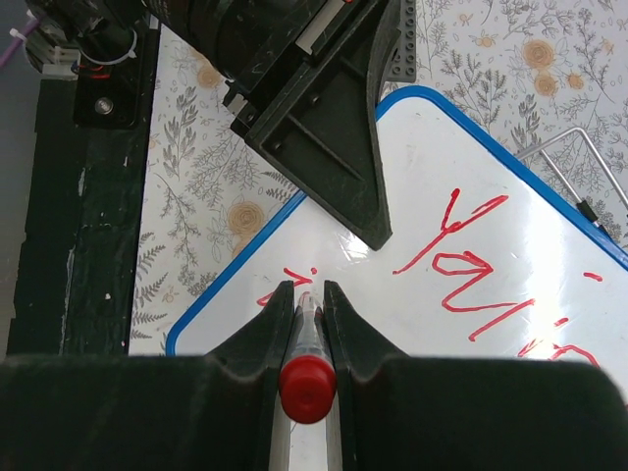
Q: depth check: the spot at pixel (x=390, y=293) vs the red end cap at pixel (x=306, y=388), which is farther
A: The spot at pixel (x=390, y=293).
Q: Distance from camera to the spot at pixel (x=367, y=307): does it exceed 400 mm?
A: no
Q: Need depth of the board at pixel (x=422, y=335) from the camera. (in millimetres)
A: I'd say 200 mm.
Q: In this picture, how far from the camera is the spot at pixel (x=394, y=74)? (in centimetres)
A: It's 45.0 cm away.
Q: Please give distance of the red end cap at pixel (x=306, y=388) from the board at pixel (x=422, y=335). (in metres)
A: Estimated: 0.150 m.
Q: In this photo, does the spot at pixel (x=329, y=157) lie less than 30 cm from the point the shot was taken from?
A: yes
